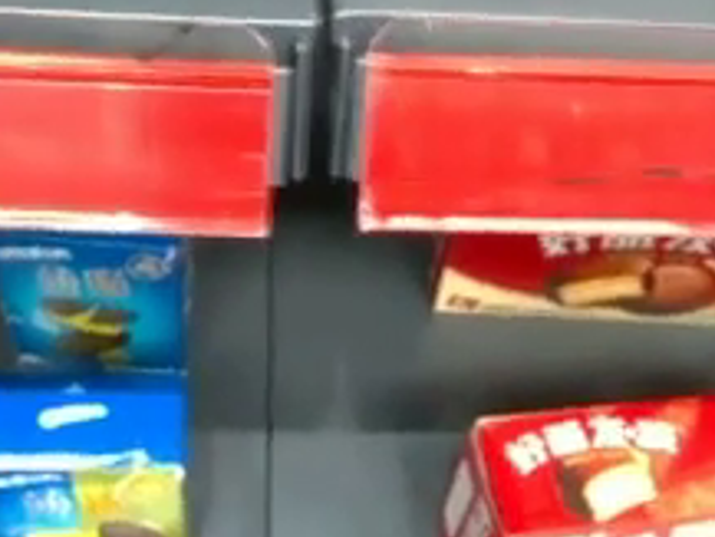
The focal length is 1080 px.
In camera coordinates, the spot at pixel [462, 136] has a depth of 24 centimetres.
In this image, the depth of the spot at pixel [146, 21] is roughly 22 centimetres.
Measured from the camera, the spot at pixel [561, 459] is 53 centimetres away.
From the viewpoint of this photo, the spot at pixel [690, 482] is 53 centimetres away.
